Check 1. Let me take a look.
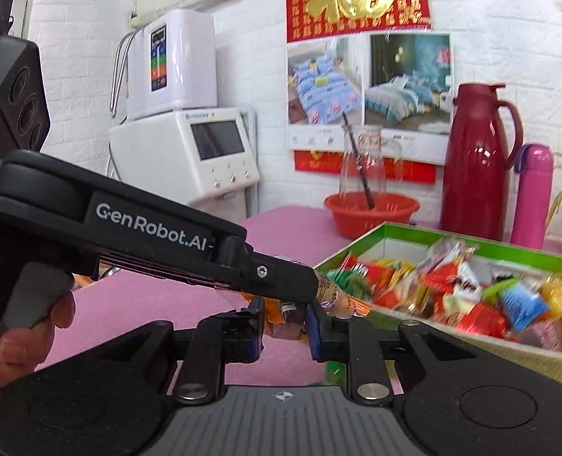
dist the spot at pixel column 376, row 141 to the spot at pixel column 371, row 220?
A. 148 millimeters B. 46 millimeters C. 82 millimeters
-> A
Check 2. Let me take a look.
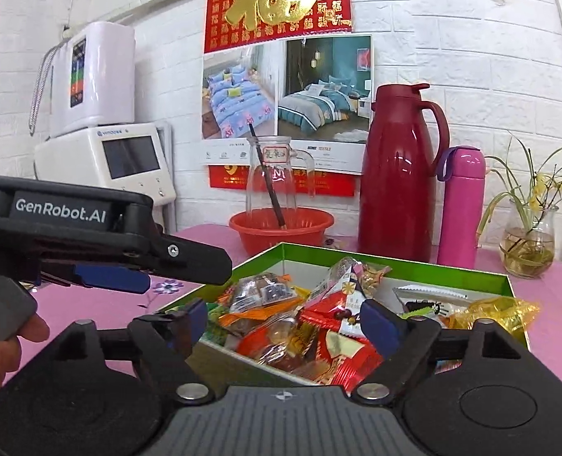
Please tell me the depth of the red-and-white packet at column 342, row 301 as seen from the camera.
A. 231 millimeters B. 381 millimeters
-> A
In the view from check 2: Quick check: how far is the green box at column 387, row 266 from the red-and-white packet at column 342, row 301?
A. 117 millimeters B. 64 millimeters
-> A
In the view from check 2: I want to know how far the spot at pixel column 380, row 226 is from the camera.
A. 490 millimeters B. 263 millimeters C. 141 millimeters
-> A
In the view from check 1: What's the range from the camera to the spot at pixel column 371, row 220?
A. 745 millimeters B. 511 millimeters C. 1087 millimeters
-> B
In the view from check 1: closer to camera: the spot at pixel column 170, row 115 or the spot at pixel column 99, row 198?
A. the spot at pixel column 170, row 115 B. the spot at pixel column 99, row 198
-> B
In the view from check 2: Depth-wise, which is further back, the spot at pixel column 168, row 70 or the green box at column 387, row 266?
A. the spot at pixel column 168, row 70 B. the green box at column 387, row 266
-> A
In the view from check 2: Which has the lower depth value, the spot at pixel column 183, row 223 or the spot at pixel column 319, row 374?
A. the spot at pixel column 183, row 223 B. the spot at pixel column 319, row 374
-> B
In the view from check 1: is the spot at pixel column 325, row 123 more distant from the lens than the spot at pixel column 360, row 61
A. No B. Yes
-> B
